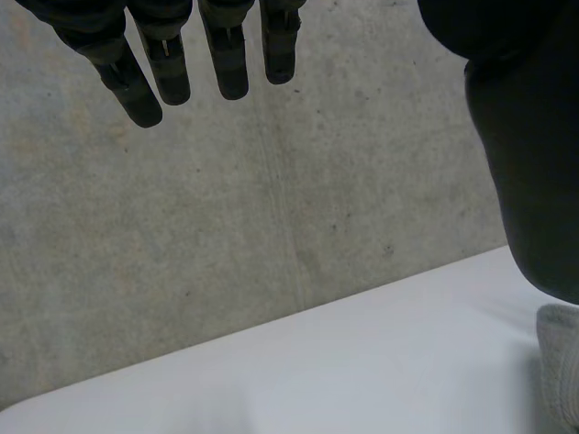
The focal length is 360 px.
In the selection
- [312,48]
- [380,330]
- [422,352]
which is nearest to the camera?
[422,352]

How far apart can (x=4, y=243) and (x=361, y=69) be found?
2.304 feet

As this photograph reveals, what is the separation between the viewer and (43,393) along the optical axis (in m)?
0.615

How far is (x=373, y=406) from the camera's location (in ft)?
1.381

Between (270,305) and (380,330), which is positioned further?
(270,305)

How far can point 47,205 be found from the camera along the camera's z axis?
58.9 centimetres

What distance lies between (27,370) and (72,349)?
0.075 m

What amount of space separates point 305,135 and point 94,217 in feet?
1.320

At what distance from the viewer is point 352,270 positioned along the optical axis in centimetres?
75.3

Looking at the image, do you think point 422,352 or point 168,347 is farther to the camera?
point 168,347

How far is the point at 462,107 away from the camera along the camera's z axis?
2.584ft

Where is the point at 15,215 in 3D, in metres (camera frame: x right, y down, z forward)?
(-0.443, -0.003, 0.578)

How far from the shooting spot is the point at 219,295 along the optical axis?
2.240 ft

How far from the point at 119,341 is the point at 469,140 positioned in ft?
2.704

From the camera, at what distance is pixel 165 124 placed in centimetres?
62.6

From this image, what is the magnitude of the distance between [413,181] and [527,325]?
0.355m

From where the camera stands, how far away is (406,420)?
1.280 ft

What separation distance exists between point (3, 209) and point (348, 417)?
0.602 meters

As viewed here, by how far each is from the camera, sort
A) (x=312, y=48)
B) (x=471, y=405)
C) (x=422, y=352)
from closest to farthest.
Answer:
(x=471, y=405) → (x=422, y=352) → (x=312, y=48)

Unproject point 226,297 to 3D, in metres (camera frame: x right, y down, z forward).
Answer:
(-0.121, 0.154, 0.686)

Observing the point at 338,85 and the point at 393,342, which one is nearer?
the point at 393,342

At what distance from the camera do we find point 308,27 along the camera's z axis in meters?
0.676

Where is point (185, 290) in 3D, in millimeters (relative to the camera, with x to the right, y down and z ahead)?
(-192, 136, 664)
